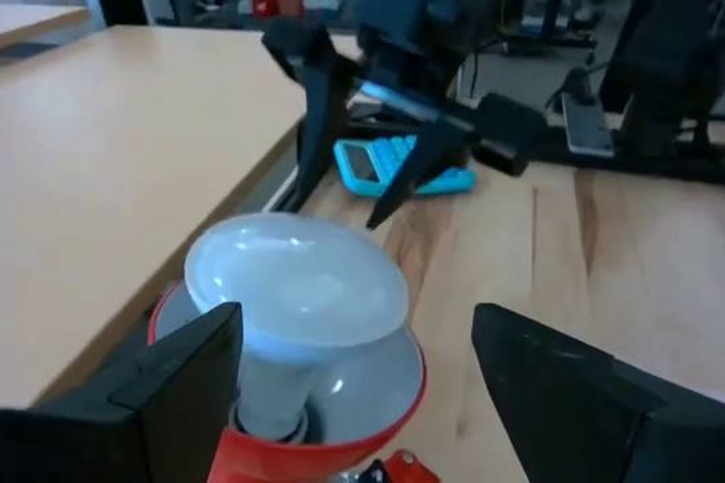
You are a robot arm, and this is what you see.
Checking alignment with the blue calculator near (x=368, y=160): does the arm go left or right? Measured against the claw, the blue calculator near (x=368, y=160) lies right.
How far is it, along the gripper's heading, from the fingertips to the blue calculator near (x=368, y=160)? Along the gripper's pointing direction, the blue calculator near (x=368, y=160) lies ahead of the fingertips by 43.1 centimeters.
